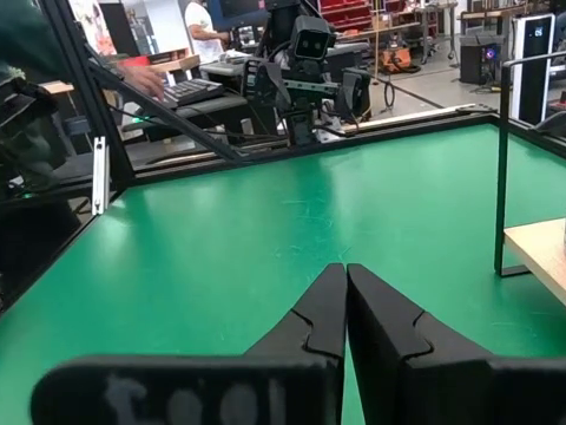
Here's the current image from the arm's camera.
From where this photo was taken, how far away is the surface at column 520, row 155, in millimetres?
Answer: 578
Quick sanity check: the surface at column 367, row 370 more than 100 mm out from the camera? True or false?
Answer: false
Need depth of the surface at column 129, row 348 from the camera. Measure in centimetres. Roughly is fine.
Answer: 35
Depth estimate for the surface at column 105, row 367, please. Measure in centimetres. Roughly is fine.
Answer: 4
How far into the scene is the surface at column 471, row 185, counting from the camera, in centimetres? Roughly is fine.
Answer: 51
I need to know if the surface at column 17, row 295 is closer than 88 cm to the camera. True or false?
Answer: true
